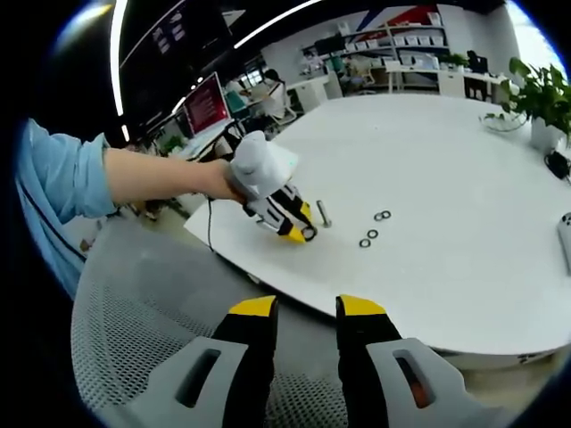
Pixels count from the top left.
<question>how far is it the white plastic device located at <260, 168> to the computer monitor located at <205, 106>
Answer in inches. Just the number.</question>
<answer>31.4</answer>
